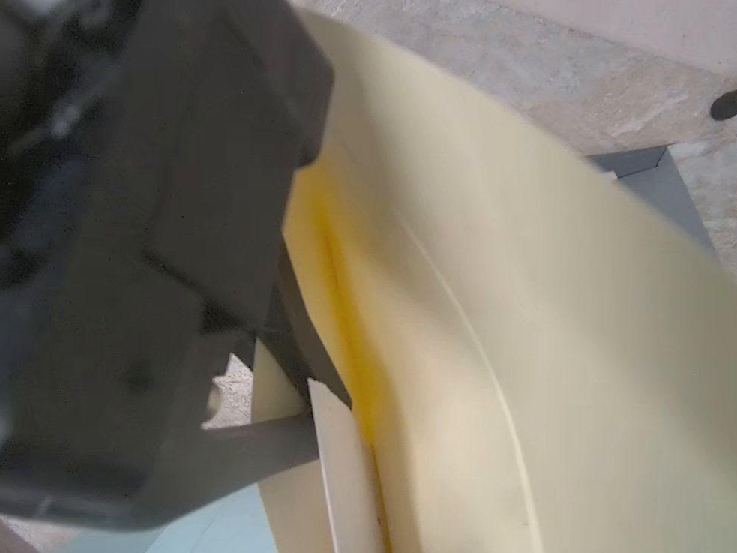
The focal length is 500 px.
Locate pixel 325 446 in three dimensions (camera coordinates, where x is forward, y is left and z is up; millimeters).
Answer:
(110, 10, -36)

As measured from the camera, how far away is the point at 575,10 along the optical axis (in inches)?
19.30

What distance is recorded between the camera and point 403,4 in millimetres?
530

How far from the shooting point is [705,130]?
0.441m

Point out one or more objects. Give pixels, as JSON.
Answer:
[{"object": "cream paper envelope", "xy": [647, 422]}]

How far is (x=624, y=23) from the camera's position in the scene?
47.8 cm

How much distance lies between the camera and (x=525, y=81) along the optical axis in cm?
47.7

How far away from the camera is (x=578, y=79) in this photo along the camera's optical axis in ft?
1.557

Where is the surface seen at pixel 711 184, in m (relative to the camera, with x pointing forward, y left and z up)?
(0.416, -0.275, 0.065)

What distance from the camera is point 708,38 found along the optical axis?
0.453 meters

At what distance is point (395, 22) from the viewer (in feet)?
1.708
